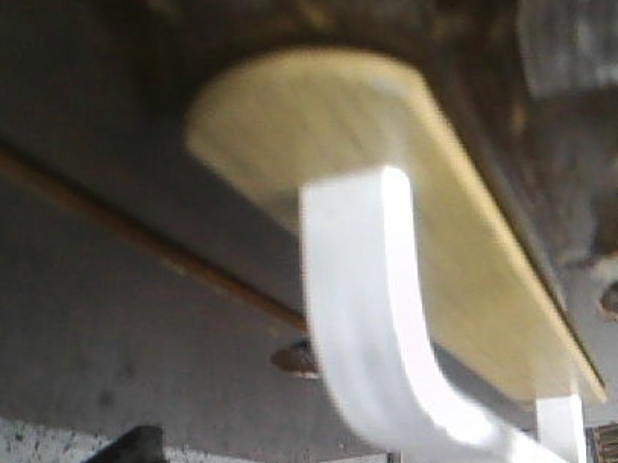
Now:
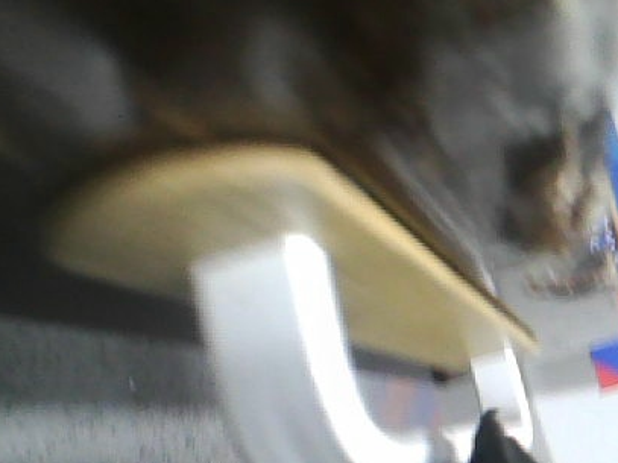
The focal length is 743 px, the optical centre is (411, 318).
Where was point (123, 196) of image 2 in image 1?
moved
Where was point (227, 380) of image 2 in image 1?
moved
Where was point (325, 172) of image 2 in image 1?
moved
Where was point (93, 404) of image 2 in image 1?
out of view
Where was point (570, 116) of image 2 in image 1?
moved
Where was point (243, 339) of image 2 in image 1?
moved
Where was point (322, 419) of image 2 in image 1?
moved
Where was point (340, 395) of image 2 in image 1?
moved
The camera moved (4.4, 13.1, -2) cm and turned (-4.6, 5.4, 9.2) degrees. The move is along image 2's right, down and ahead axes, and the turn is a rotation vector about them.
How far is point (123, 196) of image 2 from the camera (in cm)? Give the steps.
In image 1: it moved, so can't triangulate
Estimated depth ≈ 6.7 cm
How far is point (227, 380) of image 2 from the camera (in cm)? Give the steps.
In image 1: it moved, so can't triangulate
Estimated depth ≈ 8.0 cm
